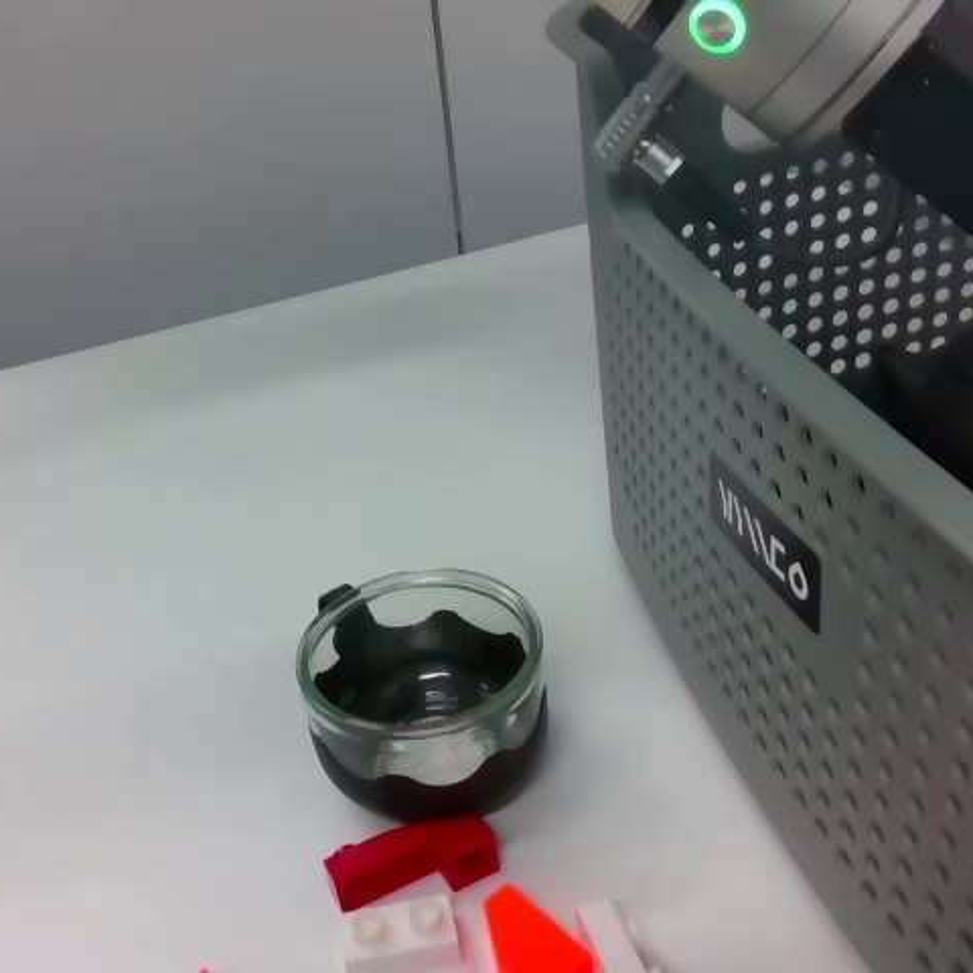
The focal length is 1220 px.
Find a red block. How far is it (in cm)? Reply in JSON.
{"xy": [461, 850], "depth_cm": 35.3}
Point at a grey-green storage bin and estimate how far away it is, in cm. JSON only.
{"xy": [836, 694], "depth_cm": 27.9}
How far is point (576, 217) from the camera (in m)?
0.801
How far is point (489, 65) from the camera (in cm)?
74.2
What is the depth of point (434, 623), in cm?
40.6
